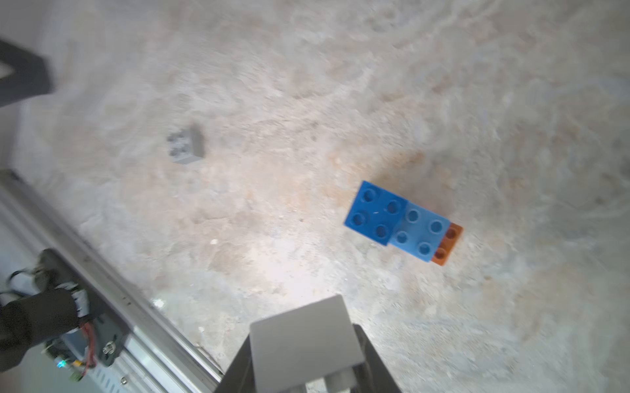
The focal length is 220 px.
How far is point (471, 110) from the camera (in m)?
0.20
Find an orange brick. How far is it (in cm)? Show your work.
Pixel: (453, 232)
Edges: (437, 263), (458, 225)
Apparent span = sqrt((458 - 437)^2 + (263 - 225)^2) = 43 px
Actual span: about 3.2 cm
Depth = focal length * actual span / apparent span = 220 * 3.2 / 43 = 16.4 cm
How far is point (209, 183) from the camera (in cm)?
27.7
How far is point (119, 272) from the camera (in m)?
0.33
